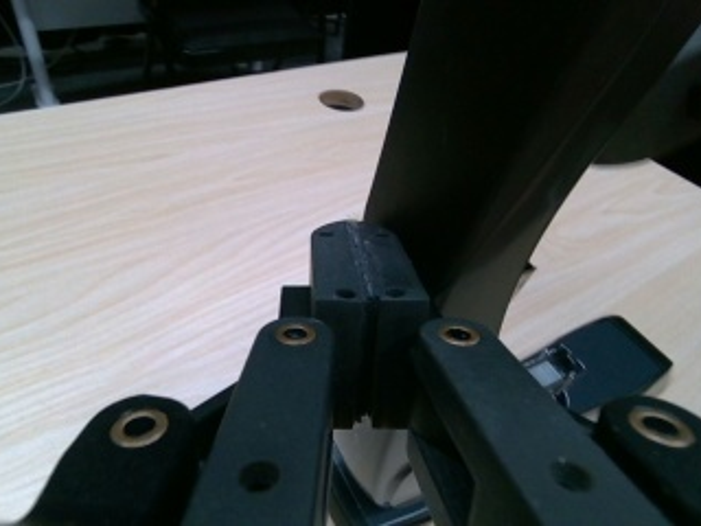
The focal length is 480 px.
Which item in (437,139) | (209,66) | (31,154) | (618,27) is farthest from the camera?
(209,66)

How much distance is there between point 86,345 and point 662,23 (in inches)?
10.87

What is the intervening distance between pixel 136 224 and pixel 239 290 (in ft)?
0.310

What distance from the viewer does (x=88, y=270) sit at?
0.289m

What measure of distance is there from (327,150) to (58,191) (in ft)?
0.737

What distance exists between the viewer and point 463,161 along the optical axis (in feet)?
0.306

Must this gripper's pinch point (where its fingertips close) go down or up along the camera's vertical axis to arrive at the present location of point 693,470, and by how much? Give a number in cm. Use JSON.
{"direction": "down", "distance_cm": 1.6}

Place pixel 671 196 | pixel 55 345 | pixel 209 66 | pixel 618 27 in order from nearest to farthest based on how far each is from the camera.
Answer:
1. pixel 618 27
2. pixel 55 345
3. pixel 671 196
4. pixel 209 66

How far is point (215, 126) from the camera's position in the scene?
432mm

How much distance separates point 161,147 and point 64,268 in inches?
5.85

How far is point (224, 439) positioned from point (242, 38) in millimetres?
1211

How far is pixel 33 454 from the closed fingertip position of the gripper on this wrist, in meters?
0.197

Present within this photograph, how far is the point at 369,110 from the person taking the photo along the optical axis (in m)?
0.503

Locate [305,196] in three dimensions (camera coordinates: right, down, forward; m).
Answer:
(-0.037, -0.054, 0.381)

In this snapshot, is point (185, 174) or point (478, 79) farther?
point (185, 174)

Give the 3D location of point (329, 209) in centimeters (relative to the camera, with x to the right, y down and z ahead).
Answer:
(-1.7, -4.2, 37.4)

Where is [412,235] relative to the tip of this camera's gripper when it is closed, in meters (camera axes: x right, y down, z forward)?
(0.012, -0.013, 0.002)

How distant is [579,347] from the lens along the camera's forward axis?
0.301 metres

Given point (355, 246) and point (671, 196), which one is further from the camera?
point (671, 196)

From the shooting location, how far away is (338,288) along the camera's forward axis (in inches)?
3.46

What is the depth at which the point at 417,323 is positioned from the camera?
8.5 centimetres

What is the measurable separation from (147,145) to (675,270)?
444 millimetres

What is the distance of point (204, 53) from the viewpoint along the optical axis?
1.066 meters

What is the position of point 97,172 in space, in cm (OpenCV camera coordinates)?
(-19.9, -7.1, 35.7)

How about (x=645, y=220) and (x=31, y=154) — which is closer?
(x=31, y=154)

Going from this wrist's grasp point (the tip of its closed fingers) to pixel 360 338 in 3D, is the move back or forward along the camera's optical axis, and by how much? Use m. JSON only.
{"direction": "back", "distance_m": 0.027}

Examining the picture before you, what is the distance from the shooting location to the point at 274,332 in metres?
0.075
